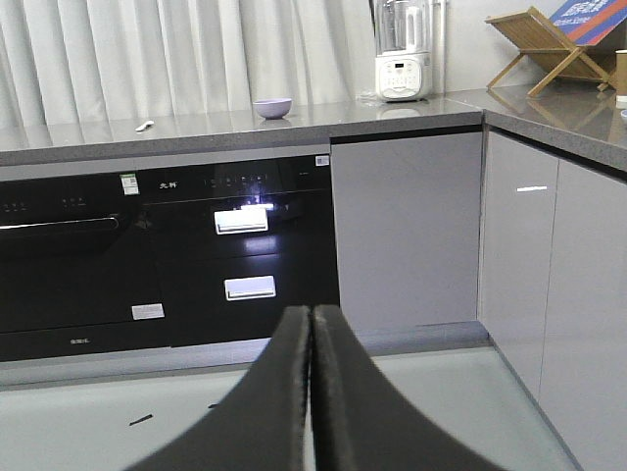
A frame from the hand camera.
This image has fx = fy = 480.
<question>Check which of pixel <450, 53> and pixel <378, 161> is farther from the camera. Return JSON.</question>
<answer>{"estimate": "pixel <450, 53>"}</answer>
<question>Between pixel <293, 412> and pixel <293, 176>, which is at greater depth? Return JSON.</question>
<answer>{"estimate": "pixel <293, 176>"}</answer>
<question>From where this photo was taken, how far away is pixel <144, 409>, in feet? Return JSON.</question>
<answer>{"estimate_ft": 5.1}</answer>
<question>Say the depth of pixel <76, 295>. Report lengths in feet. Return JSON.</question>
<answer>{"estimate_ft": 5.2}</answer>
